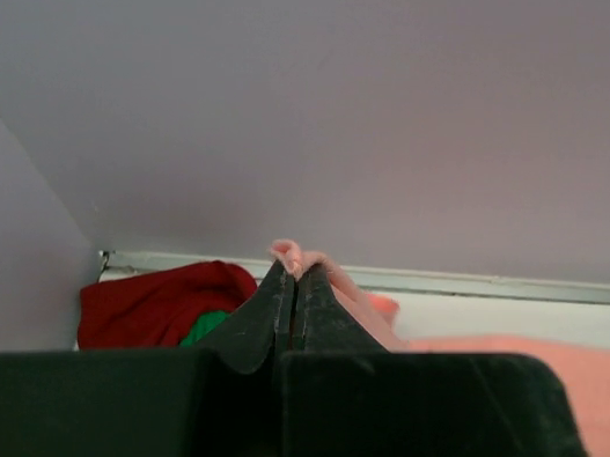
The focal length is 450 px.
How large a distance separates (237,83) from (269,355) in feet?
1.271

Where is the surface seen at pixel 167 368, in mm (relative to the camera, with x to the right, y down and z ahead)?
(-10, 10, 34)

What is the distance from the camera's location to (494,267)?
66.7 centimetres

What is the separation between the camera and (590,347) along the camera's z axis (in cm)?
62.2

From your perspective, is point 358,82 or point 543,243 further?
point 543,243

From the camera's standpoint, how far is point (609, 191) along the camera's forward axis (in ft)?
1.645

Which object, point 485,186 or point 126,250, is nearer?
point 485,186

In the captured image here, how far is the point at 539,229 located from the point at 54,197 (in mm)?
635

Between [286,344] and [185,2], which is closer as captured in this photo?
[286,344]

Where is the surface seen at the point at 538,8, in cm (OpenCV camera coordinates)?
(17.8, -16.8, 33.2)

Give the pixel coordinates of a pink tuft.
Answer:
(292,256)

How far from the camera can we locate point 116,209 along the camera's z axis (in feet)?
2.040

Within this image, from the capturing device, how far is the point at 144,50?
0.402 m

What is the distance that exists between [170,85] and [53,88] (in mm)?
120

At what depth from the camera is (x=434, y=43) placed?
368mm

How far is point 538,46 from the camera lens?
0.360 m

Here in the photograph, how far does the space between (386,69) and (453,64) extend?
5.8cm

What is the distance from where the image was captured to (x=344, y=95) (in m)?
0.423
